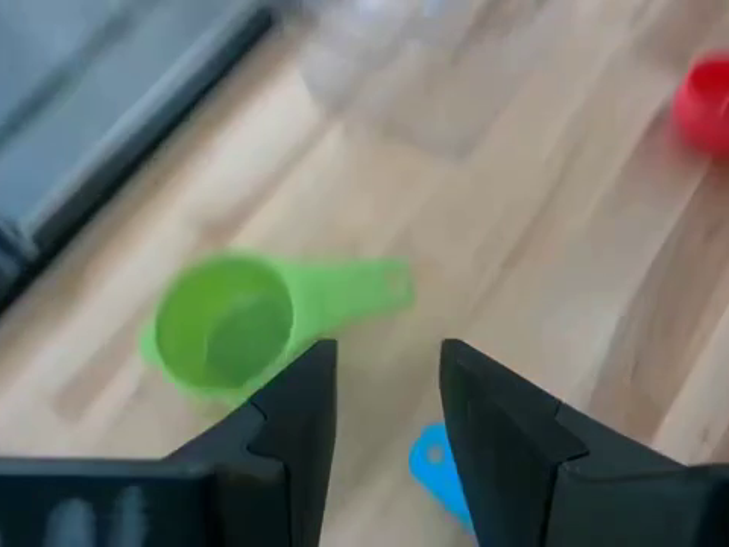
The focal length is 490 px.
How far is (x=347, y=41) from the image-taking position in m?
0.377

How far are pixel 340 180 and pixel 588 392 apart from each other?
198 mm

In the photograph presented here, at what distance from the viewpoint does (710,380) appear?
10.34 inches

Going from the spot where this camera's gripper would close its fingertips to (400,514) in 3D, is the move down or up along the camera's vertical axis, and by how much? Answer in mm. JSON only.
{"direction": "down", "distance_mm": 105}

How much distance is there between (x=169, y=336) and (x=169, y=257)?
0.079 meters

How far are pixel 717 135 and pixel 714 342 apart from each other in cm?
12.1

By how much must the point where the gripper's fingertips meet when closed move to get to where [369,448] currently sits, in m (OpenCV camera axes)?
(-0.004, 0.076, 0.158)

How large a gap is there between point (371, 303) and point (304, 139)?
0.148 meters

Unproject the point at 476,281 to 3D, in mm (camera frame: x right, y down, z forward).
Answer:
(67, 5, 296)

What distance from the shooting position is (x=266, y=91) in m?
0.368

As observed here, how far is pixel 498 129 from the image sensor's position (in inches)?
13.13

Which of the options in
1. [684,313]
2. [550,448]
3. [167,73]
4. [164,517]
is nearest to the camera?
[164,517]

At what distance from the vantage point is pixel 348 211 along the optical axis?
32.3cm

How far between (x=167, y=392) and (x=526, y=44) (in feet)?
1.114

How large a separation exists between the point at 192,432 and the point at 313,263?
0.123 m

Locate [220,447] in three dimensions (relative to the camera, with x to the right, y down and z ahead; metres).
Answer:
(-0.018, 0.021, 0.059)

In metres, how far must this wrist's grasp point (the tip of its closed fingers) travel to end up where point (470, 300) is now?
0.191

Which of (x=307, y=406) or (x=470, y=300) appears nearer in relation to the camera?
(x=307, y=406)

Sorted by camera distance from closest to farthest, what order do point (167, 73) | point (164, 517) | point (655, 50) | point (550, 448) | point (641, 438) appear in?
point (164, 517) < point (550, 448) < point (641, 438) < point (655, 50) < point (167, 73)

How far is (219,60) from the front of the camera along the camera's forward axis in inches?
14.78

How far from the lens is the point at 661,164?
0.311 meters

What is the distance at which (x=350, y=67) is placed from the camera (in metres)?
0.367

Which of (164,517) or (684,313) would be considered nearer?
(164,517)

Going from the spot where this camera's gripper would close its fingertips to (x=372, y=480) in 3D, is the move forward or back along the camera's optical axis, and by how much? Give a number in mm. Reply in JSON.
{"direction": "forward", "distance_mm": 152}

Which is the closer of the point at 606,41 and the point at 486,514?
the point at 486,514

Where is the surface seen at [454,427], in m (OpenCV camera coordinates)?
(0.018, 0.030, 0.096)

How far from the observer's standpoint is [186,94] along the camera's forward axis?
0.367 metres
